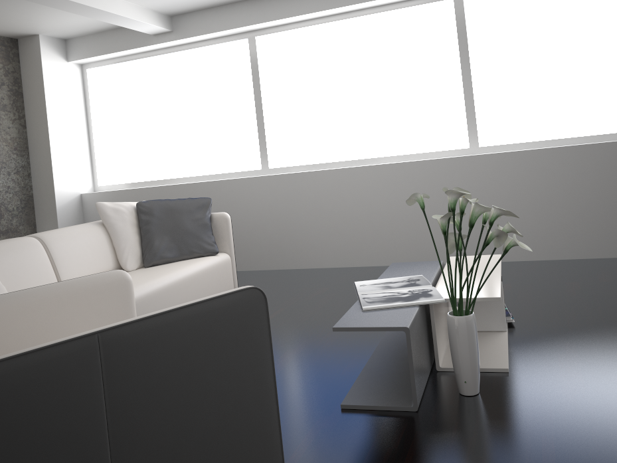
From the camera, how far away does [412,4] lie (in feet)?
16.0

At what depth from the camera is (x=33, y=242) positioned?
336cm

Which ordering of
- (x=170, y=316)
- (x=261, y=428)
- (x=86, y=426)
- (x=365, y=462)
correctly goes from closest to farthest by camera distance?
(x=86, y=426) < (x=170, y=316) < (x=261, y=428) < (x=365, y=462)

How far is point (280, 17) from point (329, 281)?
2.38 metres

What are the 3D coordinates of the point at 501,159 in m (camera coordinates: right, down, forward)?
(1.53, -0.57, 4.62)

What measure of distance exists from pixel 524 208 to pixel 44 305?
12.3 feet

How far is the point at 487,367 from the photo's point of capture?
8.45 feet

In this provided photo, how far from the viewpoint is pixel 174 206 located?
416 centimetres

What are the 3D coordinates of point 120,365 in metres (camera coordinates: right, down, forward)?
(-0.40, 0.28, 1.29)

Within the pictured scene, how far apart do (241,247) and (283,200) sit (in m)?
0.63

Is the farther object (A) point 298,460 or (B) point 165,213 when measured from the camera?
(B) point 165,213

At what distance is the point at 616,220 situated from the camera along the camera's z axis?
4407 millimetres

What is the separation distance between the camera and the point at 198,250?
4.07 m

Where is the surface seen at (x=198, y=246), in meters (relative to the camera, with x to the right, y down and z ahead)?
(-0.75, 0.10, 4.08)

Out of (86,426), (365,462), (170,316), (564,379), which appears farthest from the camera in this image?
(564,379)

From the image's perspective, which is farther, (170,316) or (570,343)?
(570,343)

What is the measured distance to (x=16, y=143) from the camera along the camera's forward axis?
5725mm

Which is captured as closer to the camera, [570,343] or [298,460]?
[298,460]

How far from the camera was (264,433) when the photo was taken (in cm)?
157

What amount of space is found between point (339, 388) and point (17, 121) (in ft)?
15.5

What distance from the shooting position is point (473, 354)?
2.32 metres

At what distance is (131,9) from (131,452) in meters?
4.47

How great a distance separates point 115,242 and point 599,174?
3.54 meters
